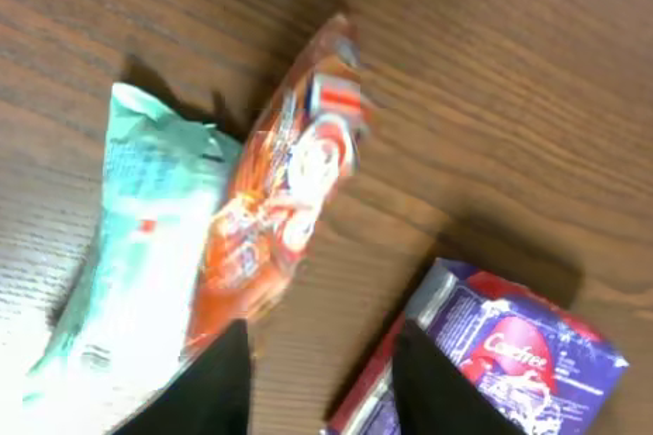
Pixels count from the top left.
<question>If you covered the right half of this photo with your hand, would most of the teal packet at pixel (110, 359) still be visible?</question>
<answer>Yes.</answer>
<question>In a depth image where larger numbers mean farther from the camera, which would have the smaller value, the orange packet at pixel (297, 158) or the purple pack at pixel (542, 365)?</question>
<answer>The orange packet.</answer>
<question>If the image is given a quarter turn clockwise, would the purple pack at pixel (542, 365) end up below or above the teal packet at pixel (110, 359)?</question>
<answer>Below.</answer>
